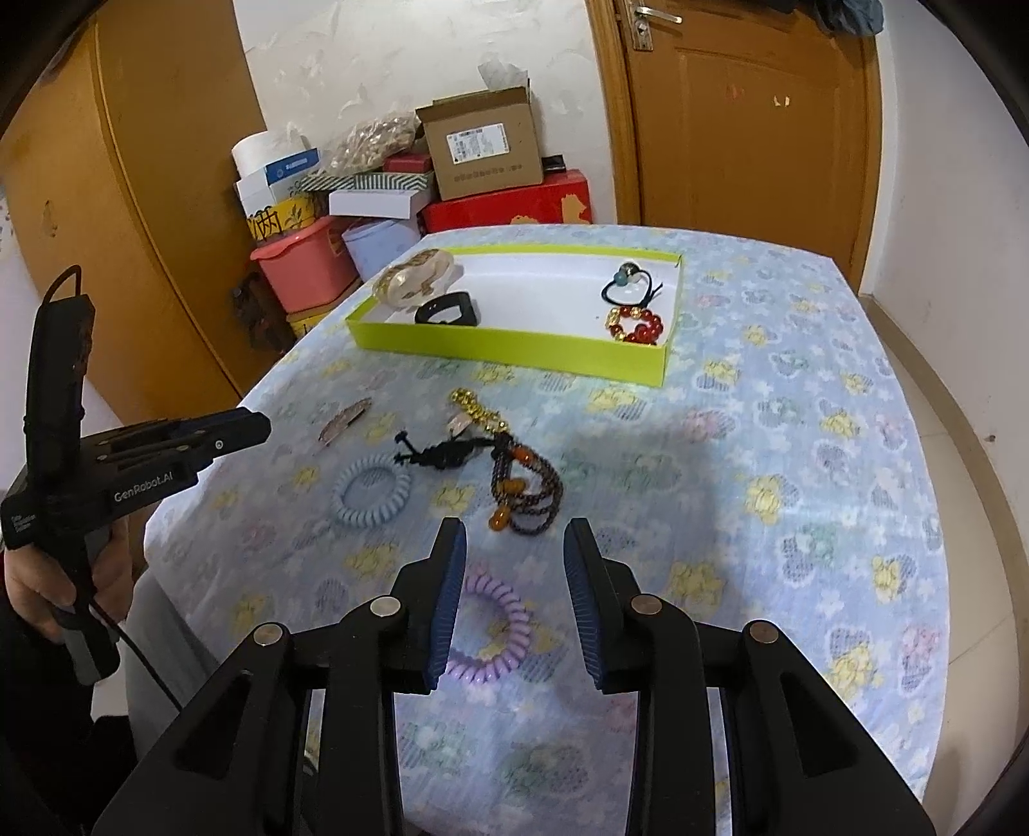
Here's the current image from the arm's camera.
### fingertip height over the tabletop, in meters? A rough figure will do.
0.06 metres

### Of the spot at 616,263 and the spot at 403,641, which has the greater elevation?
The spot at 403,641

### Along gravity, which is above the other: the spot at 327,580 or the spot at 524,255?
The spot at 524,255

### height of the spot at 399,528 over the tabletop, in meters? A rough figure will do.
0.00 metres

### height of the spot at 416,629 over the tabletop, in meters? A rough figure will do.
0.10 metres

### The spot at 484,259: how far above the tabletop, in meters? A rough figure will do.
0.02 metres

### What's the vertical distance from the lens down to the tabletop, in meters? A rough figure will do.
0.18 metres

